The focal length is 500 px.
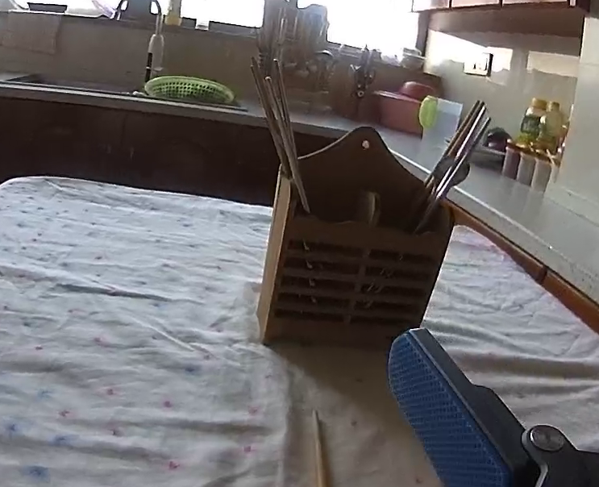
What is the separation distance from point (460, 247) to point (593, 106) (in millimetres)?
617

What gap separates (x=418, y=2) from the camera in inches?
73.44

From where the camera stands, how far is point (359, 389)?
1.372ft

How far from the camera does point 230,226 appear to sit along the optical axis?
716mm

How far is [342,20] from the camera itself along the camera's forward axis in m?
2.21

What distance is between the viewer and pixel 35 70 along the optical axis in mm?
1863

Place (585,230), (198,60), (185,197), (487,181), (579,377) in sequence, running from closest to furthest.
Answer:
(579,377) < (185,197) < (585,230) < (487,181) < (198,60)

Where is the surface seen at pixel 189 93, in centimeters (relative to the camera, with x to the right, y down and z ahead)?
(-36.5, -50.6, 160.3)

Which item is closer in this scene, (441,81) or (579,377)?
(579,377)

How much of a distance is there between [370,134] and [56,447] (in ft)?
1.26

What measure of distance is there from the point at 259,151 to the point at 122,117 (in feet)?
1.50

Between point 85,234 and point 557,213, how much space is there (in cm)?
101.1

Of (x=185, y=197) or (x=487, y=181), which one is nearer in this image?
(x=185, y=197)

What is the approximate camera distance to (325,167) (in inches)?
18.63

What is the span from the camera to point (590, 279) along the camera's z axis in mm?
676

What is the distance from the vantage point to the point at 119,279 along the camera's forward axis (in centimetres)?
50.3

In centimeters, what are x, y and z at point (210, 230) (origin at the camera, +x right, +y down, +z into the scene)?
(-12.3, -1.8, 68.5)

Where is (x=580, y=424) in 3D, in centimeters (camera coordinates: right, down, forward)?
(27.3, 17.1, 39.2)

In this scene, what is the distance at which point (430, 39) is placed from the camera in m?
2.31

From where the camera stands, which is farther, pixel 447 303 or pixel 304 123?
pixel 304 123

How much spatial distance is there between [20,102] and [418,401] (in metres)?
1.62

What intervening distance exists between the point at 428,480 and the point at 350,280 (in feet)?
0.63

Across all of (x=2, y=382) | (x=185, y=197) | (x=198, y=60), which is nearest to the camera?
(x=2, y=382)
